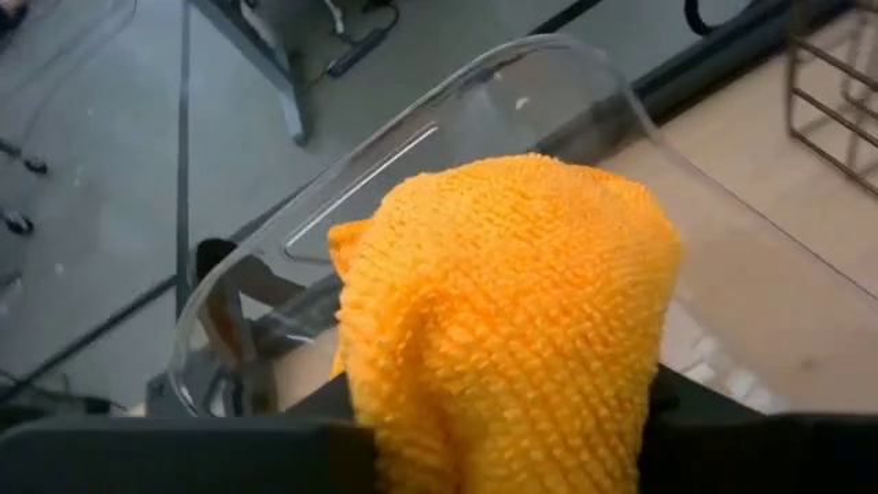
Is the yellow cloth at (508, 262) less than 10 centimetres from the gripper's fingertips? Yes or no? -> Yes.
